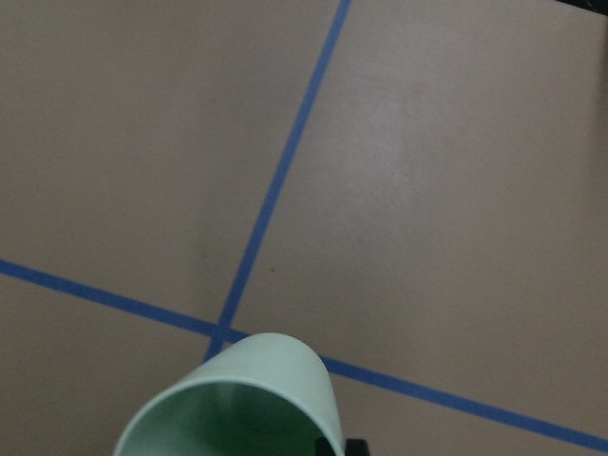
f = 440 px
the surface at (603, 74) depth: 0.413m
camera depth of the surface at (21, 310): 0.315m
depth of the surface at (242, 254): 0.340m
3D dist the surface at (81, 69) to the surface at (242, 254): 0.210m
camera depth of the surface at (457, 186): 0.370m
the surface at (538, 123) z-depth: 0.393m
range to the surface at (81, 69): 0.369m
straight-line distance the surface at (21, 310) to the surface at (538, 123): 0.449m
